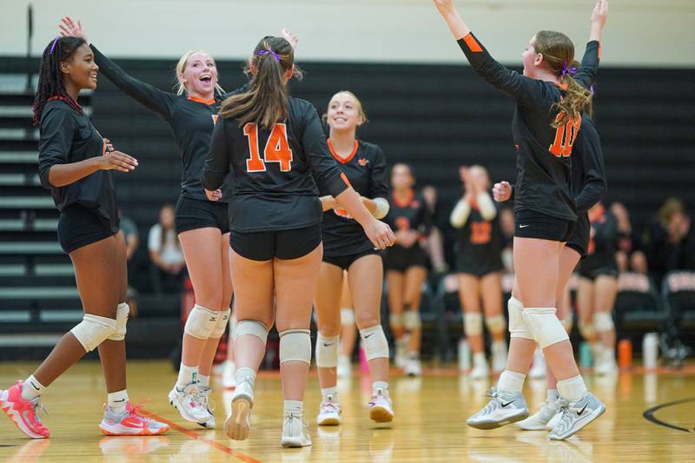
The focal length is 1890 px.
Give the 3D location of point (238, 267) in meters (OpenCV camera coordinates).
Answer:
(-0.44, 0.15, 7.56)

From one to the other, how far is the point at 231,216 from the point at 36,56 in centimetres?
1385

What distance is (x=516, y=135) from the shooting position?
8.50 meters

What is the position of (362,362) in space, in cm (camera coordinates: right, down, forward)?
(15, 126, 1816)

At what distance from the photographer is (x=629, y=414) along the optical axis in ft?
34.9

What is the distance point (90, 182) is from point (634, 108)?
15780 mm

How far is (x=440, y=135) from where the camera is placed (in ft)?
75.9

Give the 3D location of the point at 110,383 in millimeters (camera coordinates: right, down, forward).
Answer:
(-1104, 709, 8820)

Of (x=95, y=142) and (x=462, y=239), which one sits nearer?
(x=95, y=142)

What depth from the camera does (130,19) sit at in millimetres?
21547

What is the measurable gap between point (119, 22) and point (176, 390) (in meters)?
12.8

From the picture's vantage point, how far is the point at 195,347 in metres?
9.23

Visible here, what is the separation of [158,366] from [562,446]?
11.9m

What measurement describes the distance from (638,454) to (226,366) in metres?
7.85

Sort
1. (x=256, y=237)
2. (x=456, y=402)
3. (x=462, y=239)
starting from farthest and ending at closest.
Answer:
(x=462, y=239)
(x=456, y=402)
(x=256, y=237)

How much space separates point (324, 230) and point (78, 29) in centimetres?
167

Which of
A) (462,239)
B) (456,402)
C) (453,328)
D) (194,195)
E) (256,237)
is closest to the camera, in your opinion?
(256,237)

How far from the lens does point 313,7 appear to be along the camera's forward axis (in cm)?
2225

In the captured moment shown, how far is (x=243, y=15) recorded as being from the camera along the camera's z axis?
2194cm

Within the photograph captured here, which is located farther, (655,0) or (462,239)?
(655,0)

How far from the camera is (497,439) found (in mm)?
8578

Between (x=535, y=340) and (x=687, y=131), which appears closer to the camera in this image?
(x=535, y=340)

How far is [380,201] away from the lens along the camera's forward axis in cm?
960
